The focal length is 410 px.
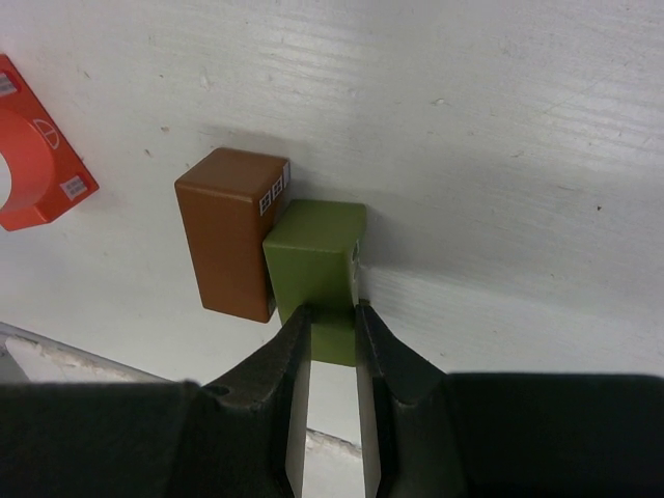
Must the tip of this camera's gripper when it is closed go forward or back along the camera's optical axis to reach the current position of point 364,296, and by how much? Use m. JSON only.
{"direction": "forward", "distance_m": 0.031}

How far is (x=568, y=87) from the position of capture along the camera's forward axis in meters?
0.112

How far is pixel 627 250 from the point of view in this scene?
0.443ft

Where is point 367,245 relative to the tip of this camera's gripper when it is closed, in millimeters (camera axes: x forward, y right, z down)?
(14, 12, -22)

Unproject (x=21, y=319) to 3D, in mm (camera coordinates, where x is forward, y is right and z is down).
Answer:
(283, -224, 45)

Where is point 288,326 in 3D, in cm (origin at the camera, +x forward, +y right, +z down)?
(11.9, -1.5, 2.1)

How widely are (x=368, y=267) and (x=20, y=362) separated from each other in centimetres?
29.2

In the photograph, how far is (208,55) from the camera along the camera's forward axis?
13.4cm

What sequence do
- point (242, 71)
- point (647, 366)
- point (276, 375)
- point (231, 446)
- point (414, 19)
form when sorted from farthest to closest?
point (647, 366) > point (242, 71) > point (414, 19) > point (276, 375) > point (231, 446)

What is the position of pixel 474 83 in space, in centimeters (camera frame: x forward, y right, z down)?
(11.8, 3.9, -5.0)

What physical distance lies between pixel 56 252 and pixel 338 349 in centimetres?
17.6

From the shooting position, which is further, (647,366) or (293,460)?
(647,366)

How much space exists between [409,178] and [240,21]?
73mm

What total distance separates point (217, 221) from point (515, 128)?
0.325 ft

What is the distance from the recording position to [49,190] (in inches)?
6.44

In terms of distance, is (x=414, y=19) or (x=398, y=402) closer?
(x=398, y=402)

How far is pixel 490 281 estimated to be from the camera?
15.8 cm

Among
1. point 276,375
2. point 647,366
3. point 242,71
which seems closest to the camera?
point 276,375

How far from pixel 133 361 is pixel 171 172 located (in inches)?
6.53

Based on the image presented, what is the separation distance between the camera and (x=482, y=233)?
14.6 centimetres

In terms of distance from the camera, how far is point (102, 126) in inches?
6.44

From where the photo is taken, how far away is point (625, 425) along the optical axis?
3.2 centimetres

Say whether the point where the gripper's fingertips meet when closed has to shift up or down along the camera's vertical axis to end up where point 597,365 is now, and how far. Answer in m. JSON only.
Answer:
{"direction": "down", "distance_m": 0.028}

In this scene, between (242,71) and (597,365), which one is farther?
(597,365)

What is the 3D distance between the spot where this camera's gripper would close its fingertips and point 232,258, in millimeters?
41

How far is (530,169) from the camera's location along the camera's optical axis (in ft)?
0.420

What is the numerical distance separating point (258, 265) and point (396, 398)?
0.091m
